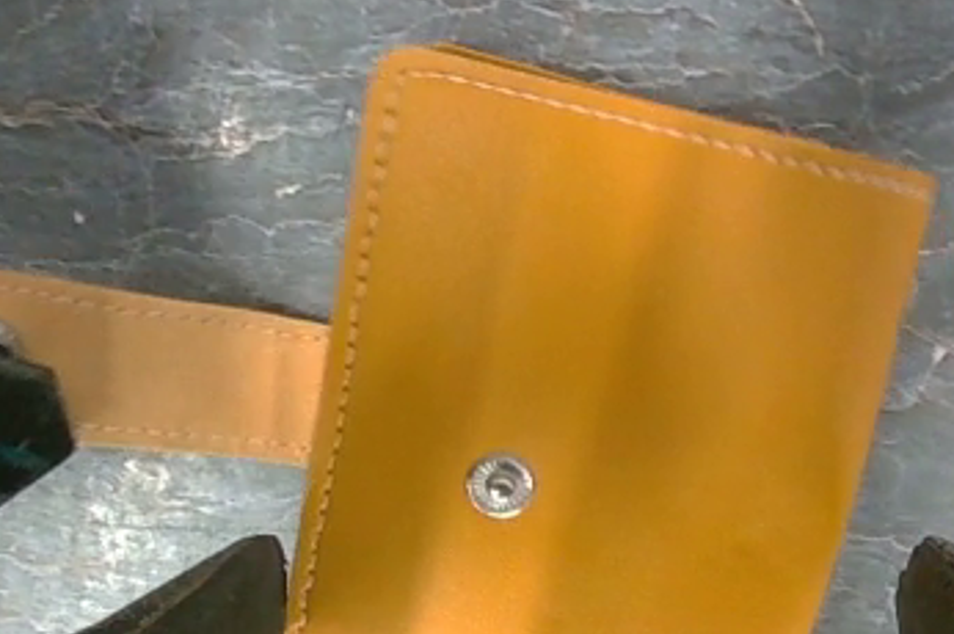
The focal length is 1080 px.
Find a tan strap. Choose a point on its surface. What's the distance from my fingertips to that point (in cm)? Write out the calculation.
Where the fingertips would meet: pixel (589, 567), depth ≈ 14.9 cm
Tan strap: pixel (158, 373), depth ≈ 15.0 cm
Ahead = object depth - fingertip depth = 15.0 - 14.9 = 0.1 cm
Right of the fingertips ≈ -6.0 cm
Down from the fingertips ≈ -2.7 cm
Total distance = √(ahead² + right² + down²) = √(0.1² + (-6.0)² + (-2.7)²) = 6.6 cm
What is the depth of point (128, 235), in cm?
15.2
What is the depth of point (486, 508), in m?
0.145
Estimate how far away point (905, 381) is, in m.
0.165
